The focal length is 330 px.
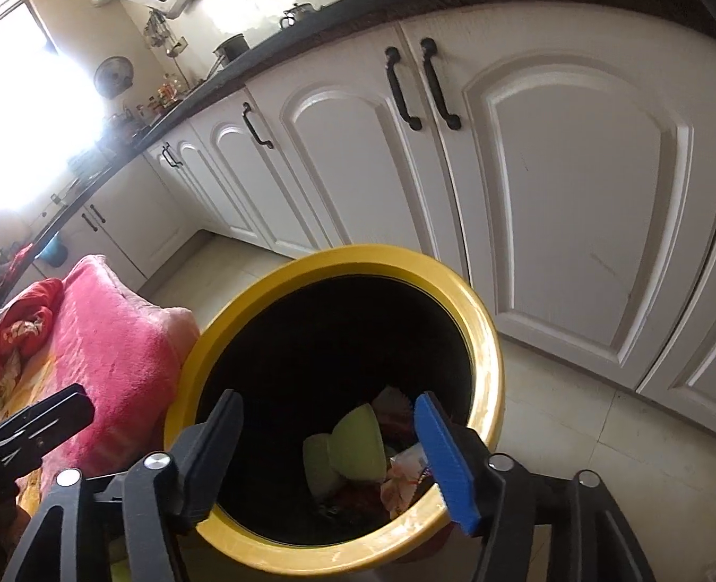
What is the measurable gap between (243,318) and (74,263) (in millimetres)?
1615

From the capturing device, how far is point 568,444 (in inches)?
18.97

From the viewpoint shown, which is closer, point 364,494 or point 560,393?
point 364,494

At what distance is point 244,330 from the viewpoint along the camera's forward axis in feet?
1.02

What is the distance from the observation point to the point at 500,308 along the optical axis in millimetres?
591

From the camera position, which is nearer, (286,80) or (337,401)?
(337,401)

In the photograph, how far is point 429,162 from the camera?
1.504ft

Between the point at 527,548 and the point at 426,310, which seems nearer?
the point at 527,548

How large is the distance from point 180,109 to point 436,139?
2.432ft

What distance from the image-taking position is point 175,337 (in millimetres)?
272

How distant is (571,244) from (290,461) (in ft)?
1.53

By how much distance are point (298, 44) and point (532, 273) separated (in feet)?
1.68

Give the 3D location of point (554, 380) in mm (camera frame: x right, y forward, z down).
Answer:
(420, 578, 177)

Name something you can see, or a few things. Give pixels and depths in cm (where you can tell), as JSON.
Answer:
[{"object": "floor", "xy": [597, 433], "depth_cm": 46.6}, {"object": "large window", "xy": [8, 111]}]

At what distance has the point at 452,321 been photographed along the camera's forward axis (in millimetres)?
234

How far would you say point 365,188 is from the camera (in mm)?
603

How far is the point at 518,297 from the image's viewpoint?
1.751 feet

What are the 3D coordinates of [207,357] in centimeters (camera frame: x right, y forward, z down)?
(-14.3, 28.3, 6.2)
